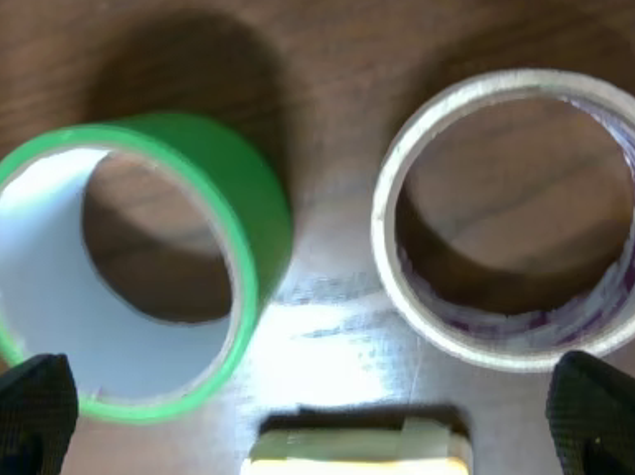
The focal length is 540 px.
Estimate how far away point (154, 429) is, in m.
0.222
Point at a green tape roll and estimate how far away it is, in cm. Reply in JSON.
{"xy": [154, 365], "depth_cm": 18.1}
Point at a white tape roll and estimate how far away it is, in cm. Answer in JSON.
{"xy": [520, 342], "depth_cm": 17.2}
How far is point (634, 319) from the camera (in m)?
0.153
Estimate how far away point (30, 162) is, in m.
0.147
